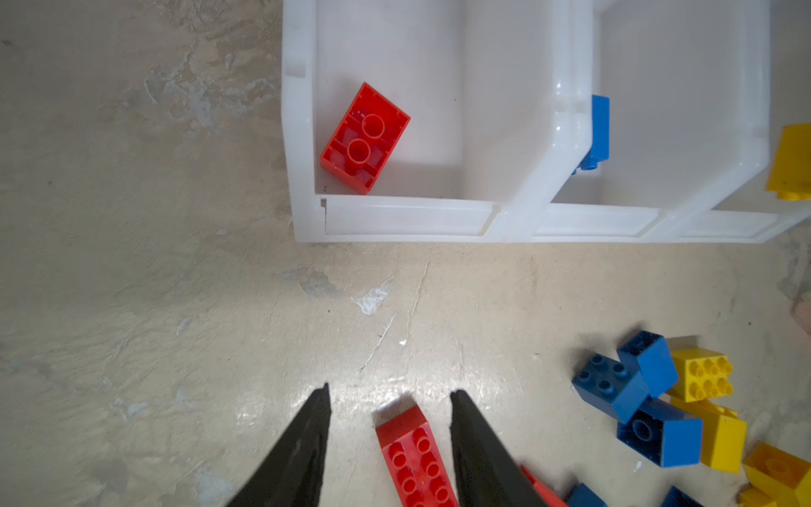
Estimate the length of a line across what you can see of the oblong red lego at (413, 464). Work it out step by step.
Real size ≈ 3.2 cm
Edges: (390, 474), (440, 455)
Size in pixels = √((440 − 390)² + (474 − 455)²) = 53 px
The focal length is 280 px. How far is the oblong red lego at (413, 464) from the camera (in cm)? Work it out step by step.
Distance = focal length × real size ÷ size in pixels = 280 × 3.2 ÷ 53 = 16.9 cm
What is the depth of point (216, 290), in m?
0.161
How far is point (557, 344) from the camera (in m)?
0.215
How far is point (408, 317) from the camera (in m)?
0.188
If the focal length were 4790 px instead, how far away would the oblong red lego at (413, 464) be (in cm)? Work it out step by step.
Distance = focal length × real size ÷ size in pixels = 4790 × 3.2 ÷ 53 = 289.2 cm
